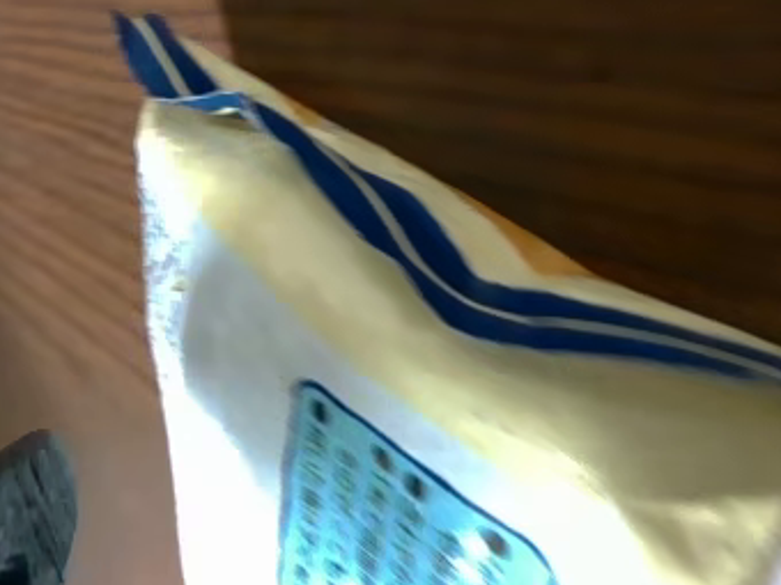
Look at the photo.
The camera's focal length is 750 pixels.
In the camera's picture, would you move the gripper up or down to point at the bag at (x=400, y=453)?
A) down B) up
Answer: B)
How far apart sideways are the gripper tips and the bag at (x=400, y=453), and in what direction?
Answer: 0.1cm to the left
